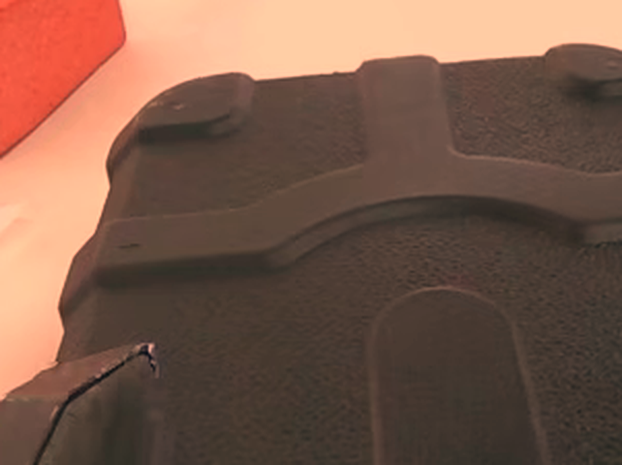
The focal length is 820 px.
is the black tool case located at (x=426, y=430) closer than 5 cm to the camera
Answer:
No
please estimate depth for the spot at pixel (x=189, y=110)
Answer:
~20 cm
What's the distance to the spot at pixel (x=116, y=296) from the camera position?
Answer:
~15 cm
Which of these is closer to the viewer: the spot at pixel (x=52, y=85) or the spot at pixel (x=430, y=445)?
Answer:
The spot at pixel (x=430, y=445)
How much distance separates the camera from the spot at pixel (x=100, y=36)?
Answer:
~36 cm
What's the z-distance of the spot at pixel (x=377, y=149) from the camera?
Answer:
~18 cm
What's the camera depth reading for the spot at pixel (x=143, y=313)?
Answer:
~14 cm
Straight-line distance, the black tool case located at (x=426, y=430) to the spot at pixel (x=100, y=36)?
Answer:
~29 cm
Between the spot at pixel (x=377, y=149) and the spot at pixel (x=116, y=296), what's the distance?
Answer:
~6 cm
